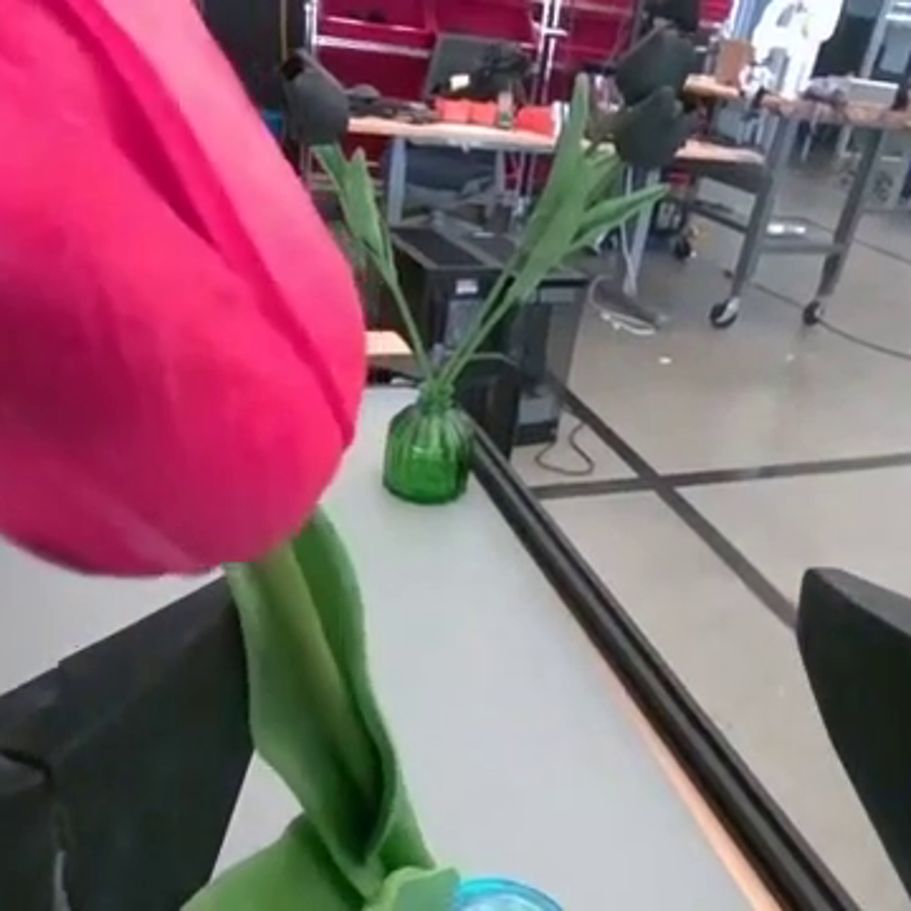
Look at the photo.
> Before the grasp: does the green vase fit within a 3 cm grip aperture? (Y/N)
N.
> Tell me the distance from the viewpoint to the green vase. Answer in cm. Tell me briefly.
Somewhere near 58.9 cm.
